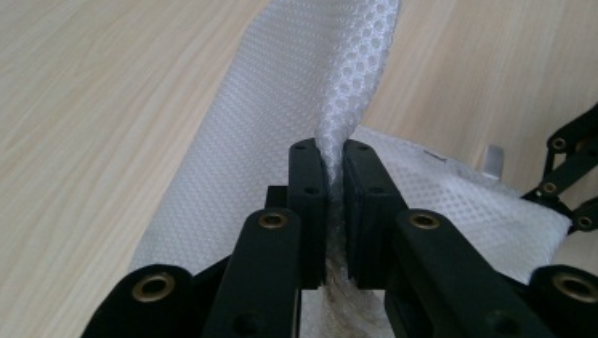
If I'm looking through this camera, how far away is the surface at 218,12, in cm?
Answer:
Around 29.7 cm
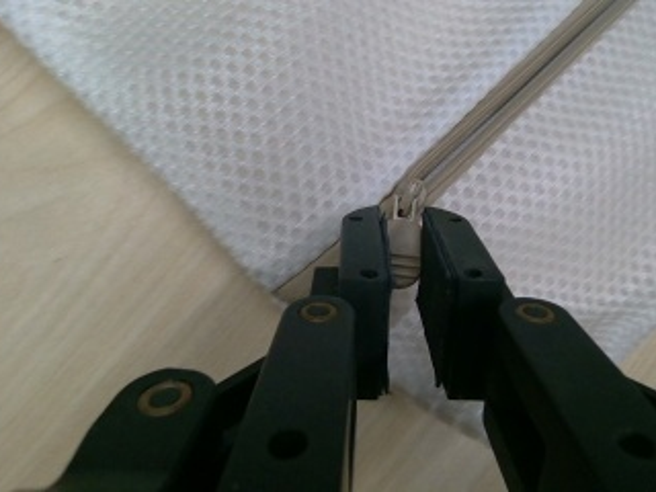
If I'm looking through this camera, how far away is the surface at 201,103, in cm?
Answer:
Around 12.7 cm
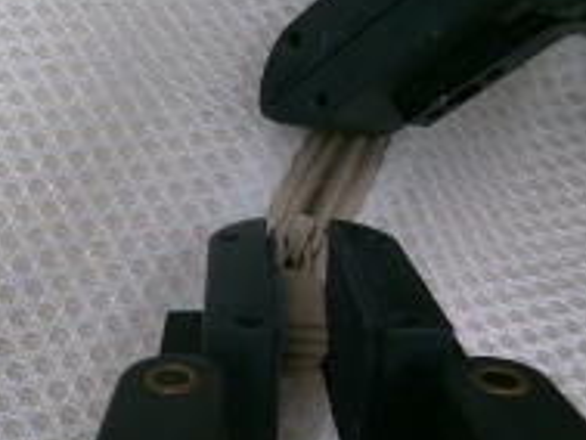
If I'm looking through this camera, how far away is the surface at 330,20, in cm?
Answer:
Around 10.2 cm
